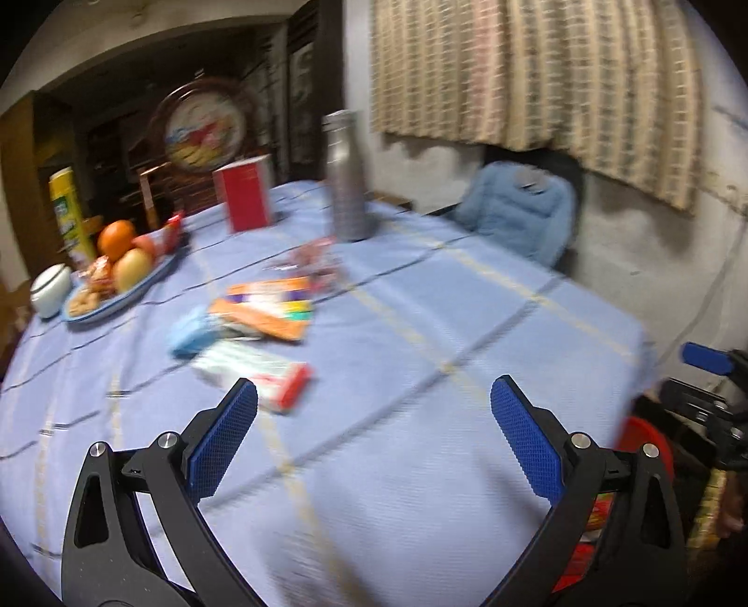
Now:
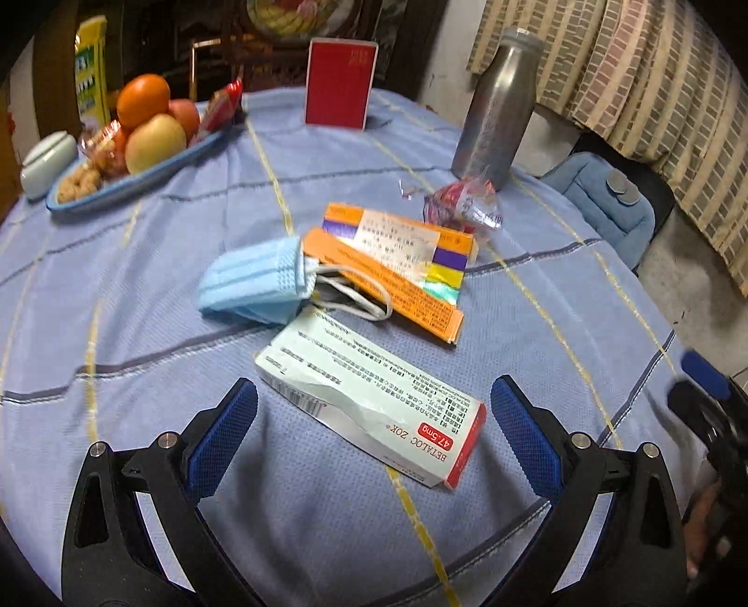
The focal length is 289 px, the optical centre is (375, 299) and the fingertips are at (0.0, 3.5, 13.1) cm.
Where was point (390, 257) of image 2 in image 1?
[263, 305]
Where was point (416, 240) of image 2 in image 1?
[279, 291]
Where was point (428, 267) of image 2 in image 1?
[287, 304]
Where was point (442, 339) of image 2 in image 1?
[290, 339]
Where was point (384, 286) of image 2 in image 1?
[257, 321]
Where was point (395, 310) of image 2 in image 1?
[263, 330]
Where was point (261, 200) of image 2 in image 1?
[203, 293]
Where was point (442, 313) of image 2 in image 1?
[294, 327]
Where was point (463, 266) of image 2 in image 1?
[312, 298]
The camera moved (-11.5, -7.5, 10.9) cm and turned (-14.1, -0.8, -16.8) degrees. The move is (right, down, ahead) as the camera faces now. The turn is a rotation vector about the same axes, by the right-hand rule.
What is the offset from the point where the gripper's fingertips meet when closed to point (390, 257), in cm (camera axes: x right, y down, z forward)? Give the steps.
Same point in image 1: (263, 305)
Lens distortion: too large to triangulate
Estimated depth ≈ 19.2 cm
Right of the camera = (x - centre x) · depth / focal length = (390 - 375) · 19.2 / 289 = 1.0 cm
Down from the camera = (y - centre y) · depth / focal length = (257 - 299) · 19.2 / 289 = -2.8 cm
Offset = (right, down, depth) - fingertips = (1.0, -2.8, 19.2) - (0.0, 3.5, 13.1) = (1.0, -6.3, 6.1) cm
Between the fingers? no
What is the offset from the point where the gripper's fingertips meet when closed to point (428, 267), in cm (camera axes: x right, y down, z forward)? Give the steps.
Same point in image 1: (287, 304)
Lens distortion: small
Corrected for the turn = (287, 304) rotated by (14.1, 0.8, 16.8) degrees = (301, 206)
Shift in x = 301 - 428 = -127 px
Pixels from centre = 301 - 375 = -74 px
Depth = (focal length · move right - pixels from centre · move ahead) / shift = (289 · (-11.5) - (-74) · 10.9) / (-127) = (-3323.5 - (-806.6)) / (-127) = -2516.9 / (-127) = 19.8 cm
Right of the camera = (x - centre x) · depth / focal length = (428 - 375) · 19.8 / 289 = 3.6 cm
Down from the camera = (y - centre y) · depth / focal length = (267 - 299) · 19.8 / 289 = -2.2 cm
Offset = (right, down, depth) - fingertips = (3.6, -2.2, 19.8) - (0.0, 3.5, 13.1) = (3.6, -5.7, 6.7) cm
Between the fingers? no
